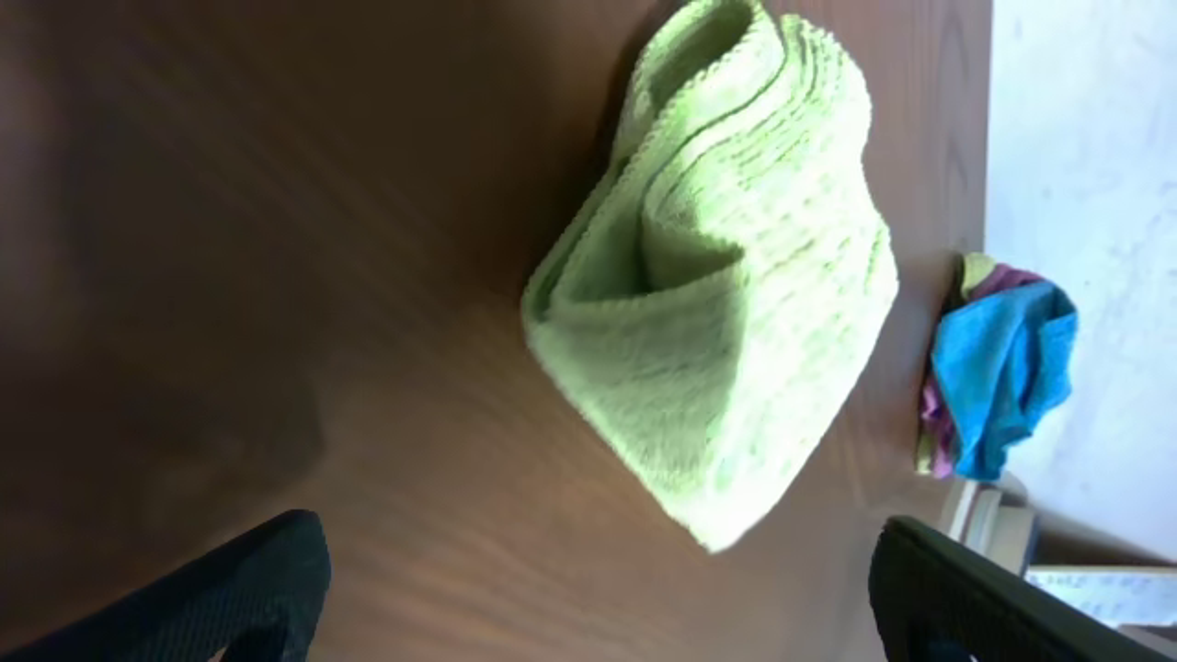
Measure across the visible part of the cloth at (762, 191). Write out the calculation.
Physical span ≈ 11.7 cm
Endpoints: (627, 465), (836, 43)
Span in the image = √((836 − 627)² + (465 − 43)²) = 471 px
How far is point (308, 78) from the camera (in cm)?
9.7
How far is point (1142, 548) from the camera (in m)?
1.199
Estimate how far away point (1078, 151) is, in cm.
53.2
